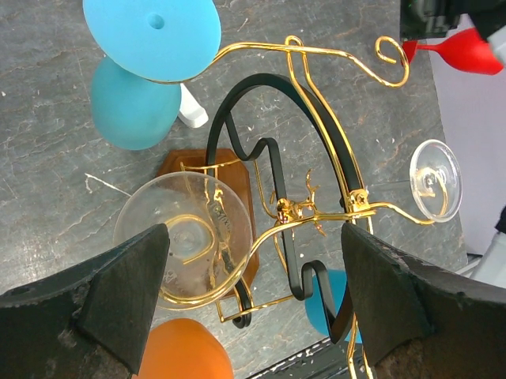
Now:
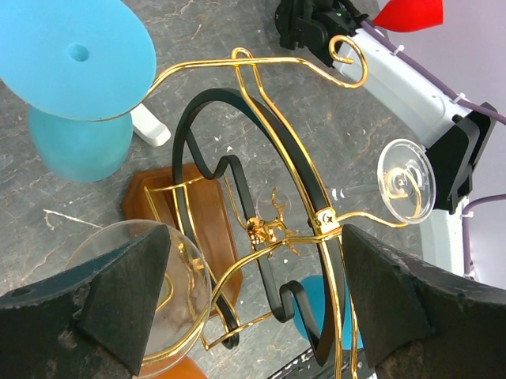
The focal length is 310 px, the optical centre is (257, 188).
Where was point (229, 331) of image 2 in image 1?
[243, 310]
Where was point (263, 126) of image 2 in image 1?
[308, 109]
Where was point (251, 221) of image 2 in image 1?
[282, 202]
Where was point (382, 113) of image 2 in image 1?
[413, 124]
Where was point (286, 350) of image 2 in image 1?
[292, 342]
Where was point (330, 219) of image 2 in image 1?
[362, 199]
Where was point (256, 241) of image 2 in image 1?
[284, 221]
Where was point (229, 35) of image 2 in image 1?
[273, 32]
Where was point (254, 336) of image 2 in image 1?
[263, 323]
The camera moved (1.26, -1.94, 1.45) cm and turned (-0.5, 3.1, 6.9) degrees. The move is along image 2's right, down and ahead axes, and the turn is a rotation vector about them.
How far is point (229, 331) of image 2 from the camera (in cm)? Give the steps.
In image 1: (243, 310)
Lens distortion: small
With the camera's turn undone = (243, 310) rotated by (0.5, -3.1, -6.9) degrees = (241, 309)
Parallax in y = 309 - 331 = -22 px
Pixels from centre = 309 - 188 = 121 px
Depth = (focal length × move down - pixels from centre × move ahead) / parallax = (310 × (-1.94) - 121 × 1.45) / (-22) = (-601.4 - 175.45) / (-22) = -776.85 / (-22) = 35.3 cm
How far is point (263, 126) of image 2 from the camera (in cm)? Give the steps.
In image 1: (308, 109)
Lens distortion: small
With the camera's turn undone = (308, 109) rotated by (0.5, -3.1, -6.9) degrees = (281, 102)
Parallax in y = 102 - 126 = -24 px
Pixels from centre = 102 - 188 = -86 px
Depth = (focal length × move down - pixels from centre × move ahead) / parallax = (310 × (-1.94) - (-86) × 1.45) / (-24) = (-601.4 - (-124.7)) / (-24) = -476.7 / (-24) = 19.9 cm
